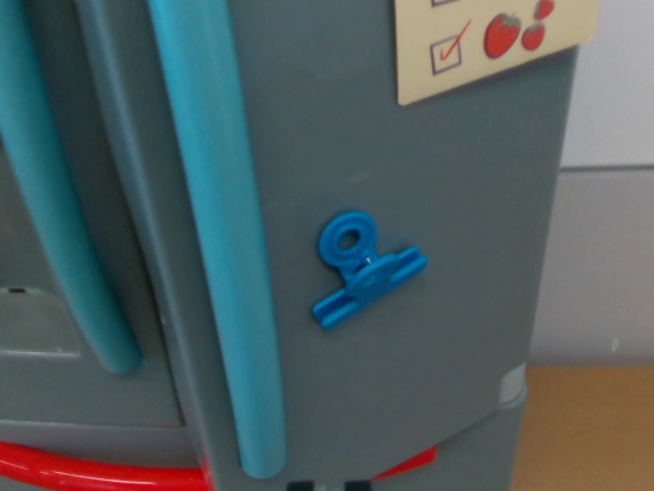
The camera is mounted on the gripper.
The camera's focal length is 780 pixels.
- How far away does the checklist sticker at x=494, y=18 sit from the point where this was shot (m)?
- ~0.249 meters
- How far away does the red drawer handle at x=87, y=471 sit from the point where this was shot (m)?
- ~0.390 meters
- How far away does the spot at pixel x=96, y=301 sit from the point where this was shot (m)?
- ~0.323 meters
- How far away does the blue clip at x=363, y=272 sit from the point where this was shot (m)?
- ~0.269 meters
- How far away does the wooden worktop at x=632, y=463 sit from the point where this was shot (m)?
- ~0.544 meters
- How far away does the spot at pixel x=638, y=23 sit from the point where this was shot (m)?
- ~0.498 meters
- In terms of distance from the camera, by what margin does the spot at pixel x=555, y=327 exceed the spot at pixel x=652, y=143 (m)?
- ~0.096 meters
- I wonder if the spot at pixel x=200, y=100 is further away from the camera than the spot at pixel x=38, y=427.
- no
